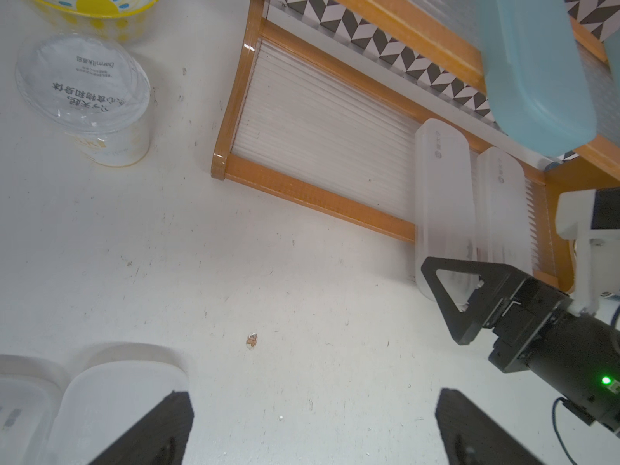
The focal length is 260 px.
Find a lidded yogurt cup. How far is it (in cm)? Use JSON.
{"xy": [87, 101], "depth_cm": 17.4}
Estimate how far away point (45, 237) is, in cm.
19.8
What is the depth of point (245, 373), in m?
0.23
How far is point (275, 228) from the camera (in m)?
0.27
